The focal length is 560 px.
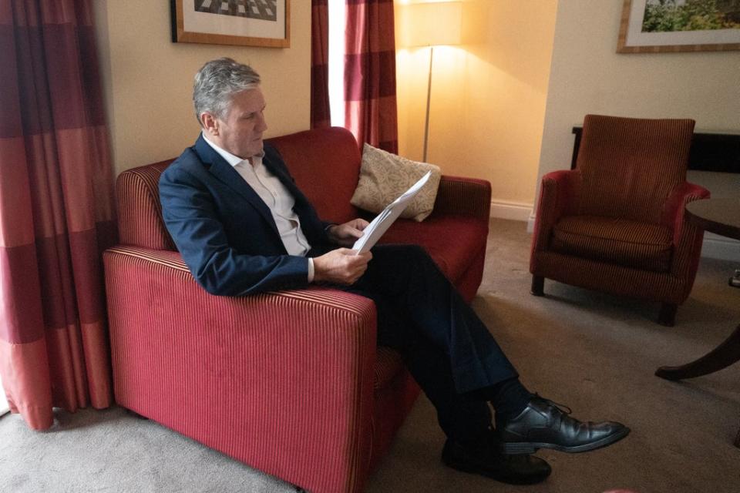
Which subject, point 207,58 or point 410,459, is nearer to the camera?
point 410,459

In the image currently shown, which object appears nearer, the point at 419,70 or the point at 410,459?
the point at 410,459

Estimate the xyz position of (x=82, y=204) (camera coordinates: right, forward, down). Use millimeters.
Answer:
(-825, 1606, -121)

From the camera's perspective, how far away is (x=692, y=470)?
1634 millimetres

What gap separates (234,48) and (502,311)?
5.42 feet

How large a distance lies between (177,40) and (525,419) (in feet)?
5.17

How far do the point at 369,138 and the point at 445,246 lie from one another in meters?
1.29

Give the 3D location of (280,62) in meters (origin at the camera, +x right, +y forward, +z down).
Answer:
(-0.39, 2.46, -0.81)

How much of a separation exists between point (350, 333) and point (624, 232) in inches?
72.4

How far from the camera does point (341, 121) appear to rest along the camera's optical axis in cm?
329

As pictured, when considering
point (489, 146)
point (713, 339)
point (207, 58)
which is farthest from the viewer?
point (489, 146)

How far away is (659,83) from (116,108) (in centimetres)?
320

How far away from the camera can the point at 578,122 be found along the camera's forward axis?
3719mm

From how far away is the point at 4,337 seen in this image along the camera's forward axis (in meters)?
1.63

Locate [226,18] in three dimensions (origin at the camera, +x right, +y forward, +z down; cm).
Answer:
(-52, 204, -83)

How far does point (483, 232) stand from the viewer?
8.68ft

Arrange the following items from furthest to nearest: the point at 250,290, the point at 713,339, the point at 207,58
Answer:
the point at 713,339 > the point at 207,58 > the point at 250,290

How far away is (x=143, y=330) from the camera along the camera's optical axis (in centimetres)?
161

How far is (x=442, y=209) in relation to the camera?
8.99 feet

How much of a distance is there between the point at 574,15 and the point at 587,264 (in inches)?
72.6

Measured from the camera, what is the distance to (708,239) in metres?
3.58

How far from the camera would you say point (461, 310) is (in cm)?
153

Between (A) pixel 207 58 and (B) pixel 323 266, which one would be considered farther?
(A) pixel 207 58
